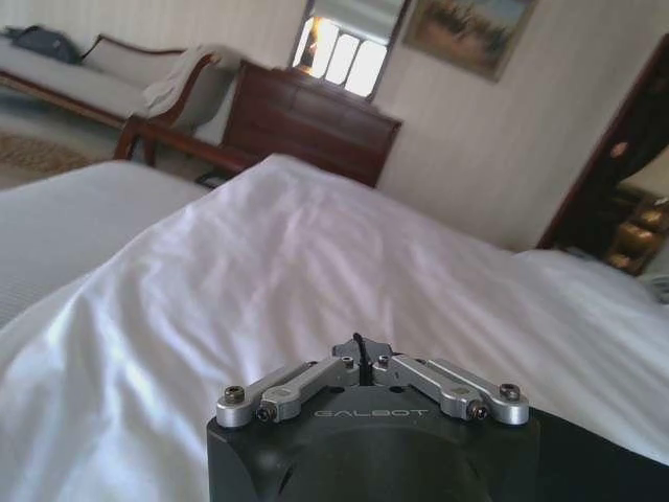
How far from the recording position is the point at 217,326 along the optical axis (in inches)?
19.19

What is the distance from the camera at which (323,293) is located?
26.68 inches

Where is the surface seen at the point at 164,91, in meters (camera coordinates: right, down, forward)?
(-1.108, -1.067, 2.646)

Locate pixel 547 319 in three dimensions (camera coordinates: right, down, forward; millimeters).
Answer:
(485, 144, 946)

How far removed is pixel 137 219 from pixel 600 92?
349.7 centimetres

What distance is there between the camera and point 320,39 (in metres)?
3.06

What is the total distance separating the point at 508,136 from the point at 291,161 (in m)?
2.48

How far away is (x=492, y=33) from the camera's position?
9.950ft

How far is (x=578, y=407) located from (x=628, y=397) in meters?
0.13

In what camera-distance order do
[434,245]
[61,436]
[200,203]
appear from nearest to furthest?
1. [61,436]
2. [200,203]
3. [434,245]

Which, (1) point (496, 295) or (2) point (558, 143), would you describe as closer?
(1) point (496, 295)

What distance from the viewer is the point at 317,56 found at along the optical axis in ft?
10.17

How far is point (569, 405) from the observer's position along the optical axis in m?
0.65

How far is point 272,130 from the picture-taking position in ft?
9.43

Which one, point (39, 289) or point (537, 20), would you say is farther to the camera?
point (537, 20)

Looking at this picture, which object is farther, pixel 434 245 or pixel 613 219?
pixel 613 219

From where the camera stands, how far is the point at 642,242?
7.201 ft

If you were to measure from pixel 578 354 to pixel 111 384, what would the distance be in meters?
0.81

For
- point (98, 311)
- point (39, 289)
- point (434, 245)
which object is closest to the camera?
point (98, 311)

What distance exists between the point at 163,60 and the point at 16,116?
1.04 metres

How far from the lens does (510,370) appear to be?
670mm

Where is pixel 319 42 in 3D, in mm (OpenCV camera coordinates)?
(-128, -1601, 3065)
